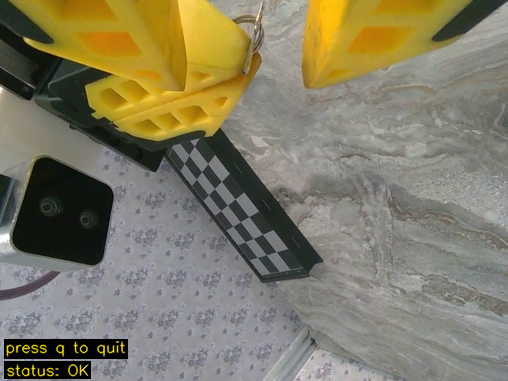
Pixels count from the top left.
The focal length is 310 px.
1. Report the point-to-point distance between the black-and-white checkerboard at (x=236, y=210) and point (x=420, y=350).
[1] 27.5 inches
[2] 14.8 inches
2
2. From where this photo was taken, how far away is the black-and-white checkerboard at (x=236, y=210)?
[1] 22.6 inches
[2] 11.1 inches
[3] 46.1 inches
1
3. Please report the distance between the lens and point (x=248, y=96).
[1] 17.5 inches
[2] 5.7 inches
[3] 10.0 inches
1
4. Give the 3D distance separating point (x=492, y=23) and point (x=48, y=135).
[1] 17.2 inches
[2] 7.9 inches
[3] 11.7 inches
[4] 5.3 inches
3
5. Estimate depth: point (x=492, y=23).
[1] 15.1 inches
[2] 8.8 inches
2
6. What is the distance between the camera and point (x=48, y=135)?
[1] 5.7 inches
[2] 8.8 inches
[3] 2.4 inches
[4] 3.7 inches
1
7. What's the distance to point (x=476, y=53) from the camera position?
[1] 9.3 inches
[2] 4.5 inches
1
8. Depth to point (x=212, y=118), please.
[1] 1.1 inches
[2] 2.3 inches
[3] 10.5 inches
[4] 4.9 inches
4
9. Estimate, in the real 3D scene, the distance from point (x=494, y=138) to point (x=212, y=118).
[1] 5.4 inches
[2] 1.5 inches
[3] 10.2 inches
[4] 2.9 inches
3
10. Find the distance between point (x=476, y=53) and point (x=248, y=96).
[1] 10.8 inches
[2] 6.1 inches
1
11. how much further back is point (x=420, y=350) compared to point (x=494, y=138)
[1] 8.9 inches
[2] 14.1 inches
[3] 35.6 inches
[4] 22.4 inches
1
